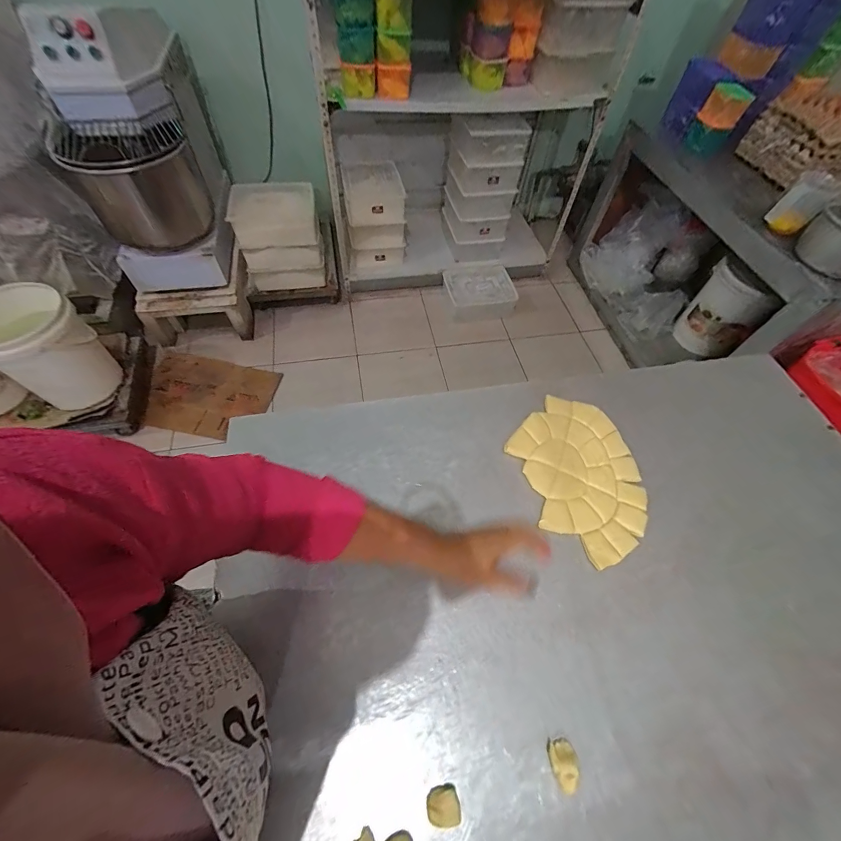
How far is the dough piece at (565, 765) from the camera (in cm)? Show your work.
Edges: (558, 737), (571, 794)
Real size ≈ 6.5 cm
Size in pixels = sqrt((571 - 558)^2 + (794 - 737)^2) = 58 px
Focal length ≈ 370 px
Depth = focal length * real size / size in pixels = 370 * 6.5 / 58 = 41.5 cm
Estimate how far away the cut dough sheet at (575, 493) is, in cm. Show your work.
Edges: (545, 396), (621, 561)
Real size ≈ 29.1 cm
Size in pixels = sqrt((621 - 545)^2 + (561 - 396)^2) = 182 px
Depth = focal length * real size / size in pixels = 370 * 29.1 / 182 = 59.2 cm
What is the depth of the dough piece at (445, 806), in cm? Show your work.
Edges: (445, 783), (445, 829)
Real size ≈ 4.8 cm
Size in pixels = 829 - 783 = 46 px
Depth = focal length * real size / size in pixels = 370 * 4.8 / 46 = 38.6 cm
